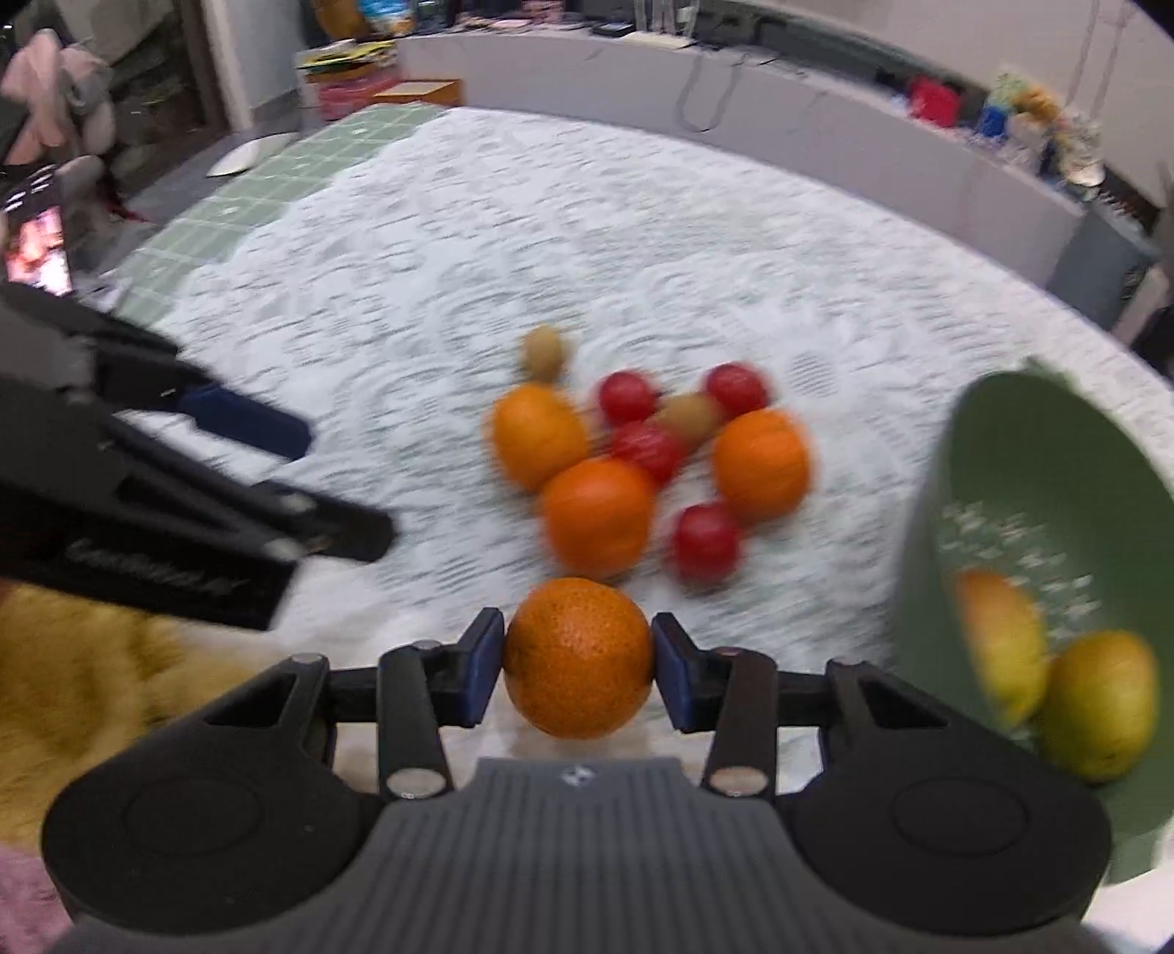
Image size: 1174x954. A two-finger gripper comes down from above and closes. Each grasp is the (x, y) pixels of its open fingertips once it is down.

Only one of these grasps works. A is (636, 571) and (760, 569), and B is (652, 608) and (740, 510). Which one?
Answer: A

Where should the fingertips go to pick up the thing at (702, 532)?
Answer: [[641, 530], [757, 583]]

